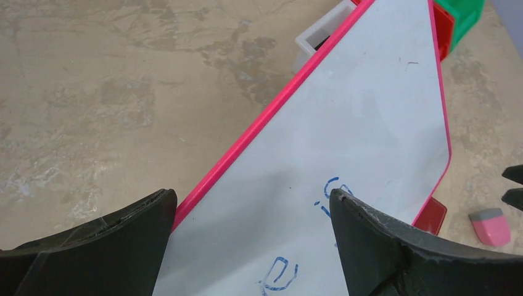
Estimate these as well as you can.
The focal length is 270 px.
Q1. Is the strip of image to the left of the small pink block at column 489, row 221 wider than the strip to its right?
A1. yes

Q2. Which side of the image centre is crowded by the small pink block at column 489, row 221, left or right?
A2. right

